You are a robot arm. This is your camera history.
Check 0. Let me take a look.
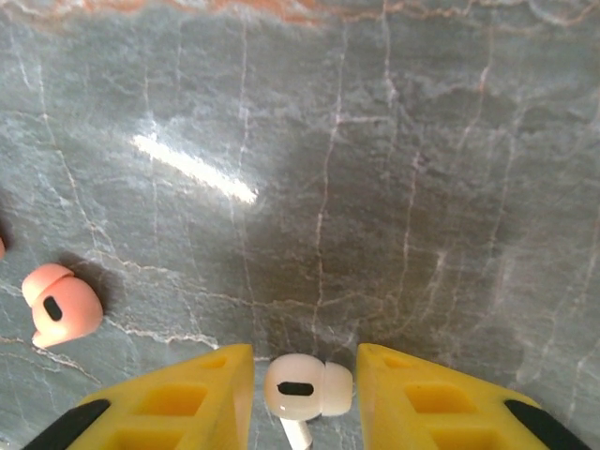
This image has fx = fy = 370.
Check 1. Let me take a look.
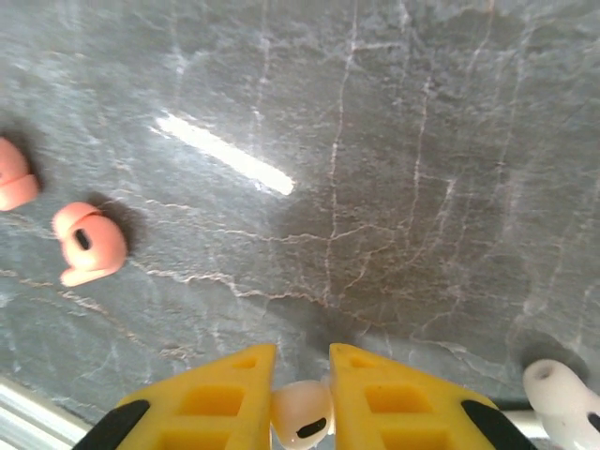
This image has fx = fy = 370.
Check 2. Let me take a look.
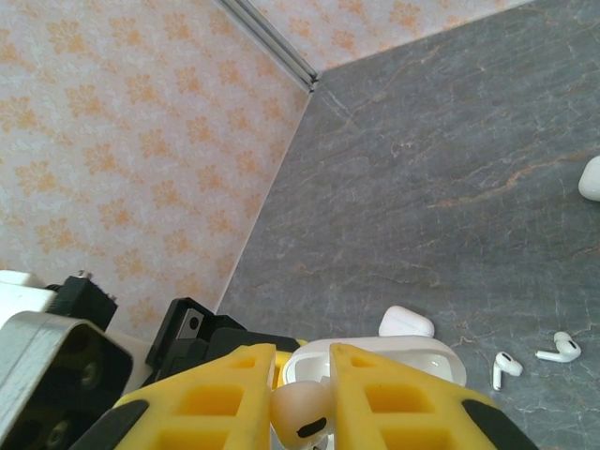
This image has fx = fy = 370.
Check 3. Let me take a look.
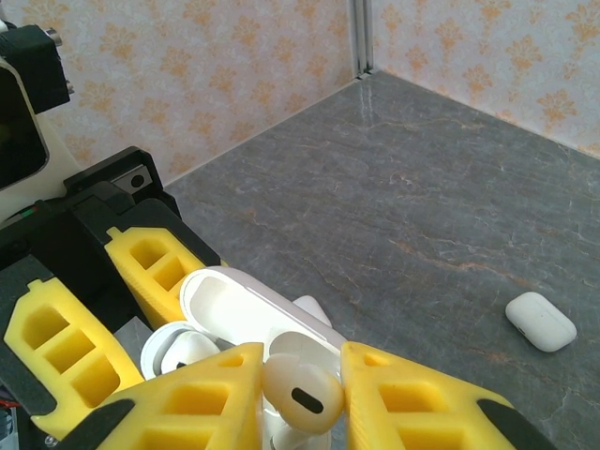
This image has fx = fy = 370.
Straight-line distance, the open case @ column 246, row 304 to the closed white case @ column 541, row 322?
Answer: 0.373 m
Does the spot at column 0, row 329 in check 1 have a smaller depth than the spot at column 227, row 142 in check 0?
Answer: No
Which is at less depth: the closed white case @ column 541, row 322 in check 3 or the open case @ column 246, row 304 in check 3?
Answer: The open case
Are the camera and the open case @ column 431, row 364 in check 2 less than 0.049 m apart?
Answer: No
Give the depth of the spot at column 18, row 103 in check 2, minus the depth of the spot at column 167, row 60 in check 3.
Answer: -0.090 m
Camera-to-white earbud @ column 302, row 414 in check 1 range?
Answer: 0.089 m
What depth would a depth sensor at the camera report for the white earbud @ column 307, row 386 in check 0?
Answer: 0.086 m
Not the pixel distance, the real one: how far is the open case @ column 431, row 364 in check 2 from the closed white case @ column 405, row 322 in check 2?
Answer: 0.291 m
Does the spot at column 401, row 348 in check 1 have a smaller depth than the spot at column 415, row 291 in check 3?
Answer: Yes
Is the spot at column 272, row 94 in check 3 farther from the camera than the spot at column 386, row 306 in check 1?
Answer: Yes
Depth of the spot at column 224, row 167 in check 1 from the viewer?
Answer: 0.092 m
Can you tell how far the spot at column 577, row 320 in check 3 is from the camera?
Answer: 0.379 m
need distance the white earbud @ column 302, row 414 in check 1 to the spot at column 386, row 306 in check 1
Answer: 0.034 m
